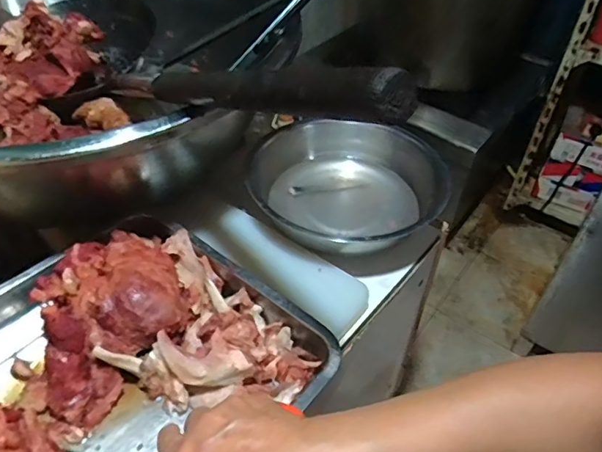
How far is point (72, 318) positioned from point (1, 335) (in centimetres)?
13.0

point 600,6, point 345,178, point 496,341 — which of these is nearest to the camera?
point 345,178

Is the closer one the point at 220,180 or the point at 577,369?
the point at 577,369

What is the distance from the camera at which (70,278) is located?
0.508 meters

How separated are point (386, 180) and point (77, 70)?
52.5 centimetres

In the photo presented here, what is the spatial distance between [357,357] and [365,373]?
1.53 inches

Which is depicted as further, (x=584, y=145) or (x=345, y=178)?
(x=584, y=145)

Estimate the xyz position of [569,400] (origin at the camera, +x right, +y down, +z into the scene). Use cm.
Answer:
(18.2, 11.8, 33.5)

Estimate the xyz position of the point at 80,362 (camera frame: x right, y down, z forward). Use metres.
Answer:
(-0.216, 0.133, 0.490)

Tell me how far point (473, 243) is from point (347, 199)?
1212mm

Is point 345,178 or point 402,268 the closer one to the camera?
point 402,268

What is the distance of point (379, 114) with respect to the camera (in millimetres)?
291

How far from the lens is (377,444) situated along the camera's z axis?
322 millimetres

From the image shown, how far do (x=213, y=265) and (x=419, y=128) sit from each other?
104.7cm

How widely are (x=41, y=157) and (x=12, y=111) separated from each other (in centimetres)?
33.1

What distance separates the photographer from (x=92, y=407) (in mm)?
491

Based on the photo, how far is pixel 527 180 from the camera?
1877 millimetres

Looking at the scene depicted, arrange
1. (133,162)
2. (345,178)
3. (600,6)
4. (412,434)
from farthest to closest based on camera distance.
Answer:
(600,6) → (345,178) → (133,162) → (412,434)

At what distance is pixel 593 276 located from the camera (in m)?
1.200

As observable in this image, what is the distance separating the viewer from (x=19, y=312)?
575 mm

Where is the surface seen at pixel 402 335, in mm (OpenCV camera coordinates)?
(207, 222, 1006)

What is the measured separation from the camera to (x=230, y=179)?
814 mm

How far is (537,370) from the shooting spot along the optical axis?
1.179 feet
